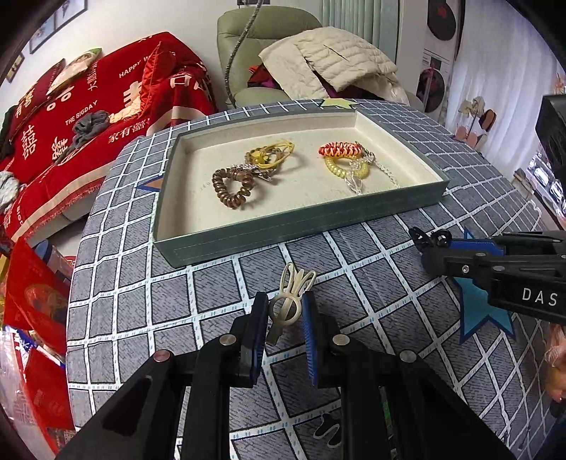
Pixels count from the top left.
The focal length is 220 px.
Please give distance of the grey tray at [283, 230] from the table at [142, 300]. That's roughly 13.1 centimeters.
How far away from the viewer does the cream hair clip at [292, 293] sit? Roughly 13.2 centimeters.
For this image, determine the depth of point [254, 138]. Looks like 30.0 centimeters.
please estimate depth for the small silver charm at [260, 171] Estimated at 21.9 centimeters.
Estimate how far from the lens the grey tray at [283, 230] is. About 16.8 centimeters.
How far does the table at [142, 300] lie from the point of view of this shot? About 14.6 centimeters.
